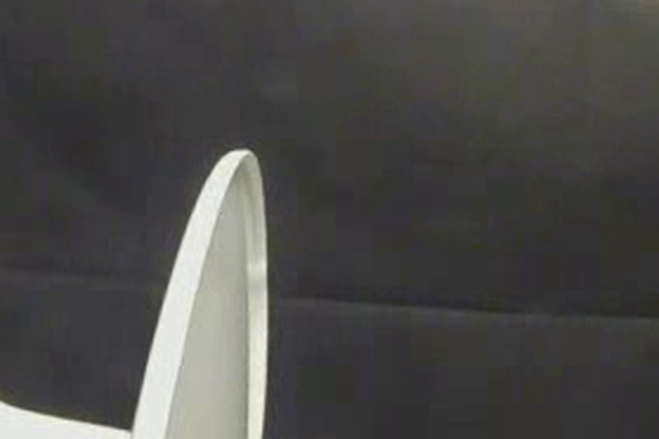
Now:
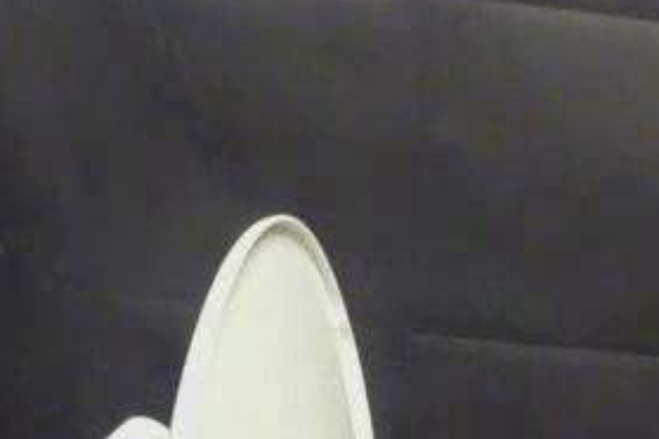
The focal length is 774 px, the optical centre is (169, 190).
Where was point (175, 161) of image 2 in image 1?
[4, 129]
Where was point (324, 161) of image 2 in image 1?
[154, 124]
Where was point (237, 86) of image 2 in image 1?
[62, 51]
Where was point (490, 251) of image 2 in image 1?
[325, 210]
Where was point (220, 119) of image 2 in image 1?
[46, 85]
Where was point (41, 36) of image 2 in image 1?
out of view
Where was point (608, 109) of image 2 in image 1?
[442, 64]
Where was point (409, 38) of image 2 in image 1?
out of view
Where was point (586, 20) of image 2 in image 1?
out of view
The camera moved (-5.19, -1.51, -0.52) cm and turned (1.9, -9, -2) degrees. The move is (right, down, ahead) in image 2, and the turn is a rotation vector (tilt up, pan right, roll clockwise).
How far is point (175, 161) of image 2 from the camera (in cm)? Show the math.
In image 1: (4, 129)
Lens distortion: too large to triangulate
Estimated depth ~ 83.2 cm
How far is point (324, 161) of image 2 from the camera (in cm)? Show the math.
In image 1: (154, 124)
Lens distortion: too large to triangulate
Estimated depth ~ 77.4 cm
